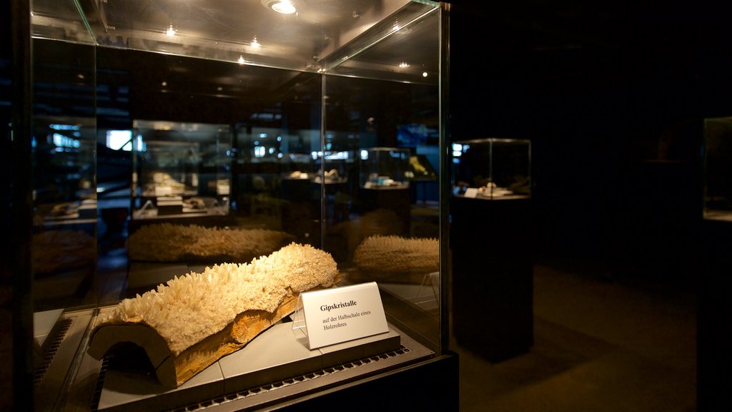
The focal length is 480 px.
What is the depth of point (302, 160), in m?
2.275
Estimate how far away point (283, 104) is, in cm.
217.4
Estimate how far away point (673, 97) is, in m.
4.473
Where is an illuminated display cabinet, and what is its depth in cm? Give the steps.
Pixel: (492, 169)
Edges: (453, 167), (530, 169)
Size in the image = √((530 - 453)² + (169 - 167)²) = 77 px
Physical size ≈ 51.2 cm
Distance = focal length × physical size / size in the image = 480 × 51.2 / 77 = 319.2 cm
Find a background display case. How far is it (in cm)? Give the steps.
Pixel: (493, 246)
Edges: (489, 139), (495, 360)
Size in the image = √((495 - 489)² + (360 - 139)²) = 221 px
Physical size ≈ 135.9 cm
Distance = focal length × physical size / size in the image = 480 × 135.9 / 221 = 295.2 cm
